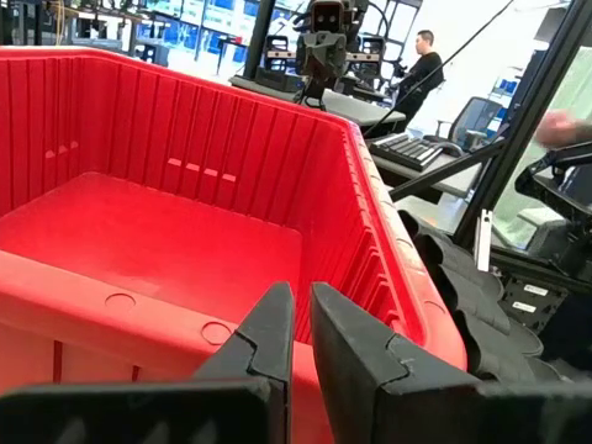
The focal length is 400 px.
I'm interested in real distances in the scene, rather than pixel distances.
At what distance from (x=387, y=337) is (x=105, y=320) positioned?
0.10m

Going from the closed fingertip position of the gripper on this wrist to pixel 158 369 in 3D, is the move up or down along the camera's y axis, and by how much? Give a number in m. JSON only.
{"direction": "down", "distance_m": 0.030}

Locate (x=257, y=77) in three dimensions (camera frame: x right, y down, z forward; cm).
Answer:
(-13.8, -50.0, 137.7)

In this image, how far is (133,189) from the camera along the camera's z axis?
1.712 ft

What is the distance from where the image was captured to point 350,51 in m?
0.66

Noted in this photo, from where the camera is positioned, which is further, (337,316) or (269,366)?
(337,316)

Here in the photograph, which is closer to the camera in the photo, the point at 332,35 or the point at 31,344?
the point at 31,344

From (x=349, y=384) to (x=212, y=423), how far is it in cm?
4.3

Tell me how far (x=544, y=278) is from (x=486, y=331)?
18.97 inches

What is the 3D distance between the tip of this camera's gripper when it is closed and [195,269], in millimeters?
347

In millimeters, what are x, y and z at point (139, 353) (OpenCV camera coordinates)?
(-53, 44, 130)

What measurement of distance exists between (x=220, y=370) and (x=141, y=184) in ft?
1.73

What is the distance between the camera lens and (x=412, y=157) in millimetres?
1163

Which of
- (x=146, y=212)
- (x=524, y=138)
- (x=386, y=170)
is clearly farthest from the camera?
(x=386, y=170)

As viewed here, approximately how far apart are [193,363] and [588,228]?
3.061 feet

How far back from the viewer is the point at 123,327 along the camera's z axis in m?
0.13

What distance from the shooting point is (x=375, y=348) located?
2.72 inches

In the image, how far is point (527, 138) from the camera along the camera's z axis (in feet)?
2.45

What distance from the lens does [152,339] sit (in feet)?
0.42

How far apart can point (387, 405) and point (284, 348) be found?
0.75 inches

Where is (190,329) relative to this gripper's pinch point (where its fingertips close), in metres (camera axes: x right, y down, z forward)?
(-0.037, 0.016, 0.022)

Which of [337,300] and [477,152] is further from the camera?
[477,152]

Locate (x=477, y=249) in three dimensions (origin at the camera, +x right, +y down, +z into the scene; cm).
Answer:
(34.2, 5.3, 78.4)

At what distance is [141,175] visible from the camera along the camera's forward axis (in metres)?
0.54

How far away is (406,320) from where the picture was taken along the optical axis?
17.2cm

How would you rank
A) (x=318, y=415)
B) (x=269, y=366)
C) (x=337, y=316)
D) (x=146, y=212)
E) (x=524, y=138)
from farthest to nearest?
(x=524, y=138), (x=146, y=212), (x=318, y=415), (x=337, y=316), (x=269, y=366)

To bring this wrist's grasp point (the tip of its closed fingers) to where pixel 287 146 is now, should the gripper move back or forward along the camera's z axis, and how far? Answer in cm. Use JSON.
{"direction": "forward", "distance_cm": 40.2}
